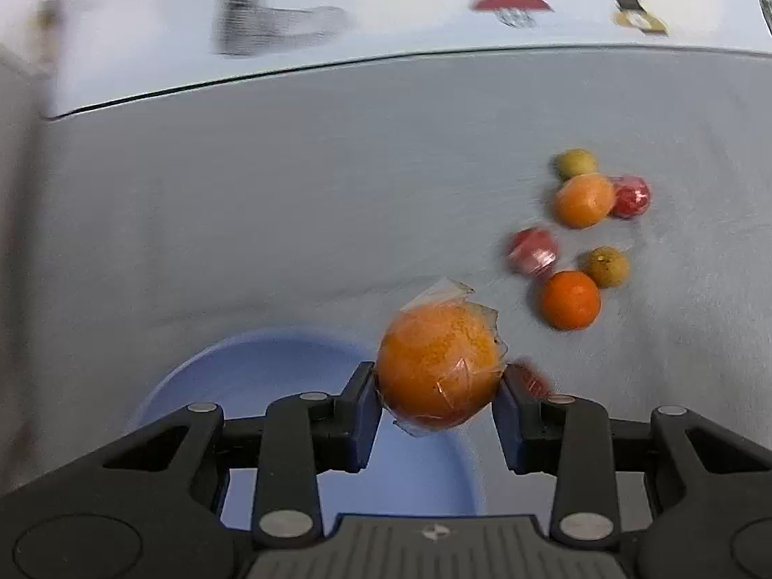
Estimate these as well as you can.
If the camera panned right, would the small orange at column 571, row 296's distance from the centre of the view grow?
no
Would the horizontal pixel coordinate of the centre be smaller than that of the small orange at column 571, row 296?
yes
